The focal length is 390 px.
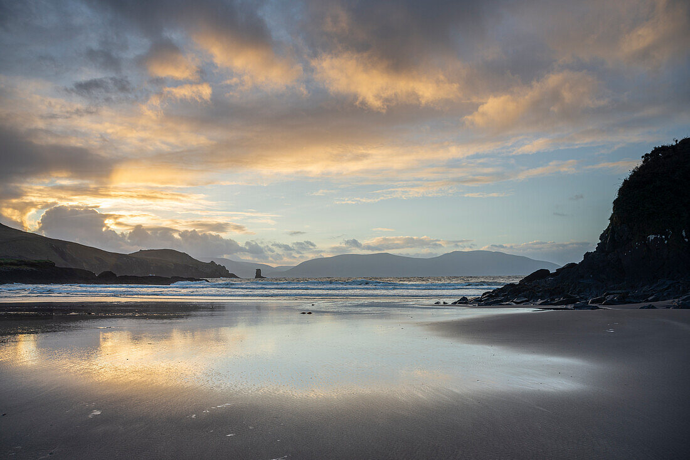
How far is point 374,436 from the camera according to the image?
9.40ft

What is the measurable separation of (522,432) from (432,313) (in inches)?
434

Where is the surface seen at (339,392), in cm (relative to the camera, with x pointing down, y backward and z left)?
(168, -401, 6)

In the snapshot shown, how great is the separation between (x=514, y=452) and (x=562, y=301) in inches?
665

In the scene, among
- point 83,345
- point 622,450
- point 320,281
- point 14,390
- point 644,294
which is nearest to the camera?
point 622,450

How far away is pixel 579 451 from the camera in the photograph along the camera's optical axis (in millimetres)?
2605

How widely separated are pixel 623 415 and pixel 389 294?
920 inches

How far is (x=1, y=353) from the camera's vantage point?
6.15 m

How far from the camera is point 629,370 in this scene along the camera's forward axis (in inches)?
192

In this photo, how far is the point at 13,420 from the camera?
10.7 ft

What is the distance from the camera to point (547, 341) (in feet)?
23.7

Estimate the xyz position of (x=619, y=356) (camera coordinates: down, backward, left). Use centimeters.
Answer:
(186, -571, -403)

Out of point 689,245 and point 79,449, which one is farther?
point 689,245

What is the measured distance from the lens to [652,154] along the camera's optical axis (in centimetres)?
2141

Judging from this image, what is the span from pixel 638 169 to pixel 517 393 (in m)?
23.2

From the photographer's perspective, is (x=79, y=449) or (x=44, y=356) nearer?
(x=79, y=449)

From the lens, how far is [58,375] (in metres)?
4.81

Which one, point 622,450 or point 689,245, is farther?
point 689,245

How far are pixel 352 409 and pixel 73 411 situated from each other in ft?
8.22

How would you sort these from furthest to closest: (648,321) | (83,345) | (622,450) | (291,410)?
(648,321) → (83,345) → (291,410) → (622,450)

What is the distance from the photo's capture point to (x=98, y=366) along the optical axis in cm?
524

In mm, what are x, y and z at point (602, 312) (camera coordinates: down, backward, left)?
(2603, -12250, -8124)

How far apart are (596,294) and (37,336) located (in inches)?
849
